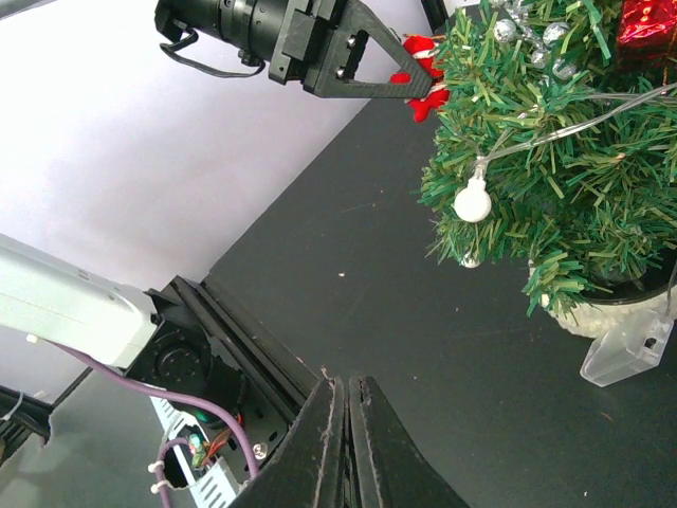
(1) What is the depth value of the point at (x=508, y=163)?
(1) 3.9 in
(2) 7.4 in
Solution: 2
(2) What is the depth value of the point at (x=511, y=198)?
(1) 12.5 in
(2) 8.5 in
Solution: 2
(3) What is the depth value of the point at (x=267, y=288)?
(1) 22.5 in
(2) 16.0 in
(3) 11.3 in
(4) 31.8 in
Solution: 1
